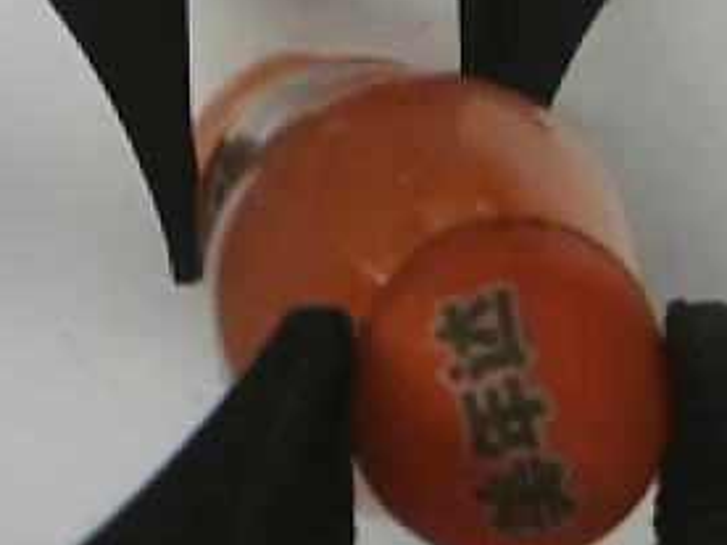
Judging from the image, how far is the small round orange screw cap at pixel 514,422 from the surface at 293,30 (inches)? about 9.9 in
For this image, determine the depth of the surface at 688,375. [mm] about 105 mm
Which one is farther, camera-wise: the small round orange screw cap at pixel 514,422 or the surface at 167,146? the surface at 167,146
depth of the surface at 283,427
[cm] about 9.7 cm
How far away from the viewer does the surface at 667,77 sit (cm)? about 37.2 cm
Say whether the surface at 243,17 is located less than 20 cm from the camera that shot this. no
